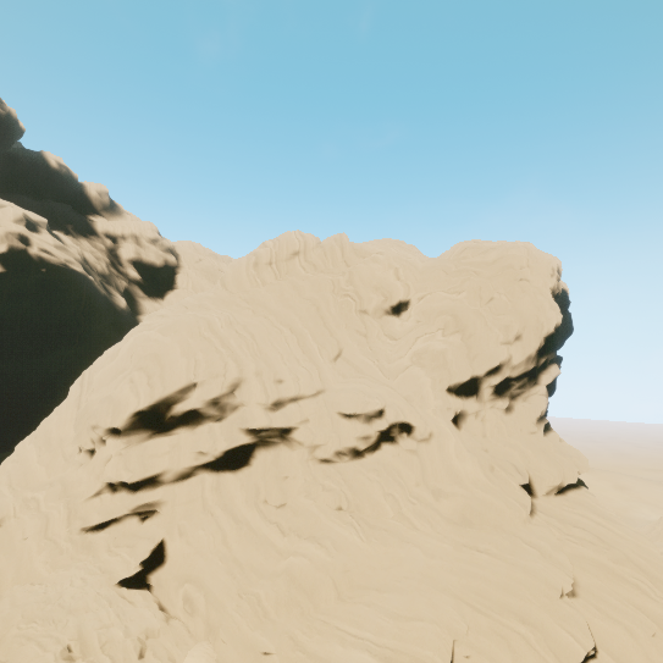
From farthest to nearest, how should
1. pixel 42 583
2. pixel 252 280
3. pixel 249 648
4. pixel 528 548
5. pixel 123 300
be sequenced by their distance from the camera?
1. pixel 123 300
2. pixel 252 280
3. pixel 42 583
4. pixel 528 548
5. pixel 249 648

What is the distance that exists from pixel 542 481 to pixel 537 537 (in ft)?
15.6

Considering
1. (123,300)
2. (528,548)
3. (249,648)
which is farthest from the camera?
(123,300)

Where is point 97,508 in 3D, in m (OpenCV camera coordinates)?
(-16.80, 12.65, 28.81)

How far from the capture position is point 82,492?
29.1 meters

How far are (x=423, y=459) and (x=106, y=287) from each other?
70.7m

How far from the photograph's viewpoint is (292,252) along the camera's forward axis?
42.3 m

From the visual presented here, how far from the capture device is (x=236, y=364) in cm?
2891

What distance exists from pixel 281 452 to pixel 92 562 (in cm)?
1375

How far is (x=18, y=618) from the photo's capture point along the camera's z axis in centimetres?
2171

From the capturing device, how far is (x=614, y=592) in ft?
72.5

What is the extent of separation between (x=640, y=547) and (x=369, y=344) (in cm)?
2240

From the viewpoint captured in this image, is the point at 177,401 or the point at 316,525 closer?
the point at 316,525

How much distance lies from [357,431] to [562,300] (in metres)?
25.7

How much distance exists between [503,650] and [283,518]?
14.2 meters

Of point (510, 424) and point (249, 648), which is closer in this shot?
point (249, 648)

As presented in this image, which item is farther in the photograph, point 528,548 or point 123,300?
point 123,300

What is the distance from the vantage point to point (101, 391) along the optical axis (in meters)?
30.2

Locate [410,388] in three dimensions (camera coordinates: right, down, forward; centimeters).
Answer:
(617, 440, 3042)

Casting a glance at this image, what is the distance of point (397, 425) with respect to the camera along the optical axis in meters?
28.7

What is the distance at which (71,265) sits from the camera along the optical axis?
62.4 meters

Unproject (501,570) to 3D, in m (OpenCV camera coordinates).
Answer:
(9.43, 13.22, 22.22)

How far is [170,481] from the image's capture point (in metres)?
28.5
